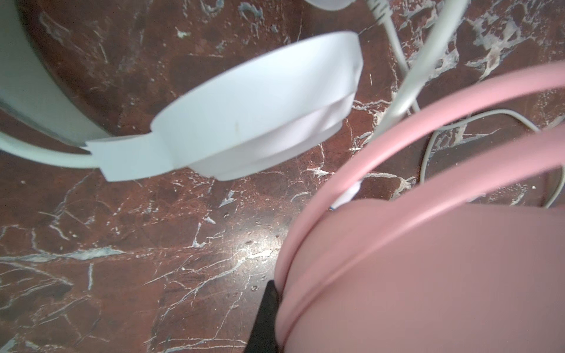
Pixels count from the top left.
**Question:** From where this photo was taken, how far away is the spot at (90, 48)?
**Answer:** 12.4 cm

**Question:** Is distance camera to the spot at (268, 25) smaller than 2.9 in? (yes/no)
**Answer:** no

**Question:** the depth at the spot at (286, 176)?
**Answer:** 16.7 cm

